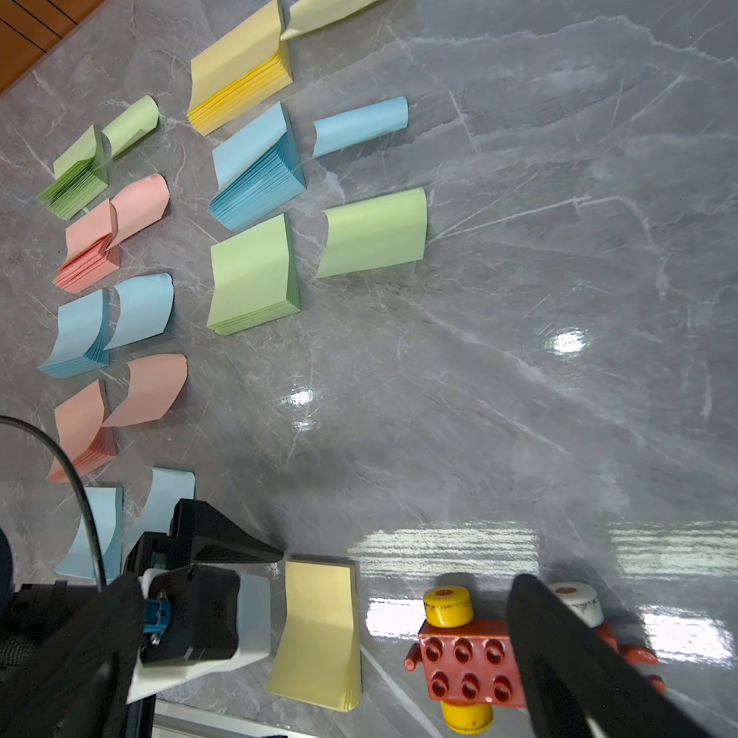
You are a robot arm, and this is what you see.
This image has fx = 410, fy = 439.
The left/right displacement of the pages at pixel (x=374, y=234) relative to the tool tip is 3 cm to the right.
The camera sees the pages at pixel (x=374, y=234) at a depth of 29 cm.
